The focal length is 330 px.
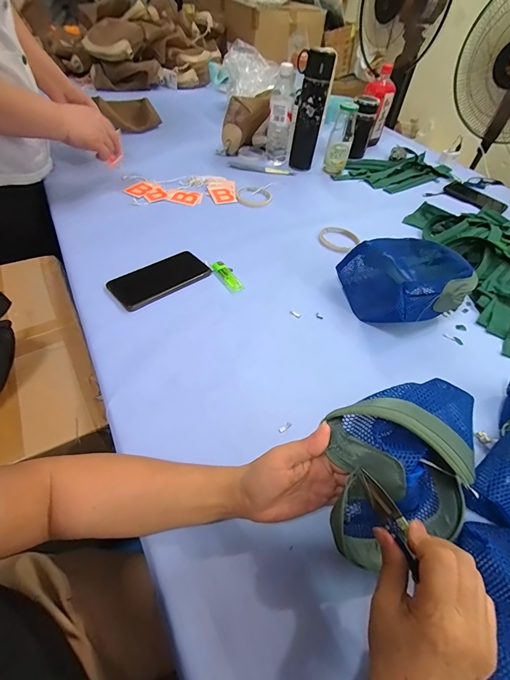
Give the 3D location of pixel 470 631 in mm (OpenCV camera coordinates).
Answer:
(137, 185, 207)

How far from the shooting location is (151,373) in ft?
1.46

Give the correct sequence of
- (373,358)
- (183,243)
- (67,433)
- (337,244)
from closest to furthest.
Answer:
(67,433), (373,358), (183,243), (337,244)

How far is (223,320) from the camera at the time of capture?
52.7cm

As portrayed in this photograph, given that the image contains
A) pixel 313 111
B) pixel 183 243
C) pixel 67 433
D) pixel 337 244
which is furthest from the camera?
pixel 313 111

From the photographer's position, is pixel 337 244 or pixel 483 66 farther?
pixel 483 66

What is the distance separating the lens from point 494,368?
517mm

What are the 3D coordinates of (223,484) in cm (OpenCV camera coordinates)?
(-3.0, 13.5, 30.3)

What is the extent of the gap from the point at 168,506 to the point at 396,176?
1.03 metres

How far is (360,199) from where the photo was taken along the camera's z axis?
856 millimetres

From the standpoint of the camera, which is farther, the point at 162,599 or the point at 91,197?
the point at 91,197

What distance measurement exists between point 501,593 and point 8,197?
0.94 metres

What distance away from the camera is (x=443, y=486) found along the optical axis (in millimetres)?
334

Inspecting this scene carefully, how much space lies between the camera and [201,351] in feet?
1.58

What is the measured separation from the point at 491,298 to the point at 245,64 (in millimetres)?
1120

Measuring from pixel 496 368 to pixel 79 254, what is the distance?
2.395 ft

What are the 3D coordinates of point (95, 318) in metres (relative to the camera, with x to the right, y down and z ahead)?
(-0.248, -0.033, 0.508)

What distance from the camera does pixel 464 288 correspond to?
19.90 inches

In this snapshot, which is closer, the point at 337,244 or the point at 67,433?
the point at 67,433

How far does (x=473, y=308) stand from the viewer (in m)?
0.61

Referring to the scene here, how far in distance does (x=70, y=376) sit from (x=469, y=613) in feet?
1.67

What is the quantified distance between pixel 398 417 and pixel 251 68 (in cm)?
130.2

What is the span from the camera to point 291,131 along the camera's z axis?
895 millimetres
